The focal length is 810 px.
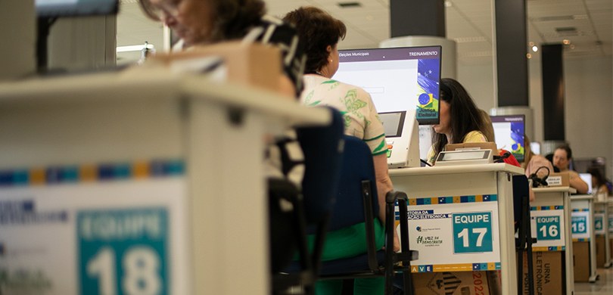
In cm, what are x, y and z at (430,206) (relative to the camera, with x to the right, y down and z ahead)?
(49, 23, 318)

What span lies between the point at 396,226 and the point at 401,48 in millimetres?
1043

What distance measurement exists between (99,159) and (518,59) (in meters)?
10.2

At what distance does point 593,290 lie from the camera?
645cm

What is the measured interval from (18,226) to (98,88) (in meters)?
0.30

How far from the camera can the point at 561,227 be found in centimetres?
529

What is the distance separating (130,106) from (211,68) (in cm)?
20

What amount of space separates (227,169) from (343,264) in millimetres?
1395

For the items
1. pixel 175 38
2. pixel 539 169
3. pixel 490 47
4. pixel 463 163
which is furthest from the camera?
pixel 490 47

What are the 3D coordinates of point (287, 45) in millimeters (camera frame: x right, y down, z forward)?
(-39, -207, 1637)

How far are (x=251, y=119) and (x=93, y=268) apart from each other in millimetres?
290

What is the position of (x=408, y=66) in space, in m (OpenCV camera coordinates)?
(0.48, -0.39, 3.84)

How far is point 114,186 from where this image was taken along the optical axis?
102 centimetres

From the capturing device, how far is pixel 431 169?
120 inches

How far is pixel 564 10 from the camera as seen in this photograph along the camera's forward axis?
12.9m

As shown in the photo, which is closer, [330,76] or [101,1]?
[101,1]

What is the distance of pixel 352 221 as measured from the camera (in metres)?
2.36

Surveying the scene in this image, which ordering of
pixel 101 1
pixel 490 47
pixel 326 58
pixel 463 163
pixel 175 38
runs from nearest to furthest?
pixel 101 1
pixel 175 38
pixel 326 58
pixel 463 163
pixel 490 47

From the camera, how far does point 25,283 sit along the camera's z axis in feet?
3.56

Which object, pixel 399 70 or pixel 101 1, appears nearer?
pixel 101 1

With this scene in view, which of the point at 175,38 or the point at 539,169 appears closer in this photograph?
the point at 175,38

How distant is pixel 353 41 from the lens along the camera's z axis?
584 inches

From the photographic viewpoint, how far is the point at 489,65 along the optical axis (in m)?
18.2
